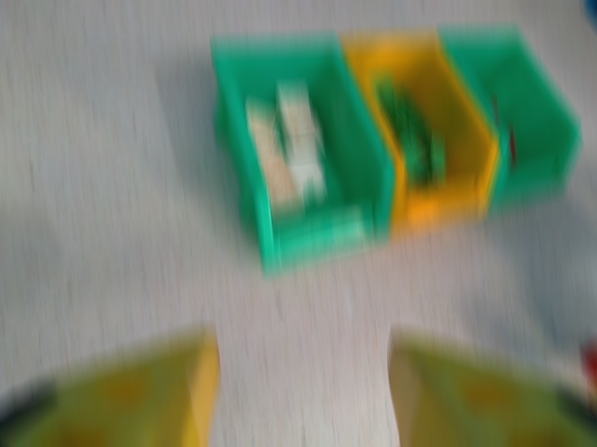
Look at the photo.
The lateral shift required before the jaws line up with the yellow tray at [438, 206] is 5.0 inches to the right.
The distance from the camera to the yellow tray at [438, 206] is 13.5 inches.
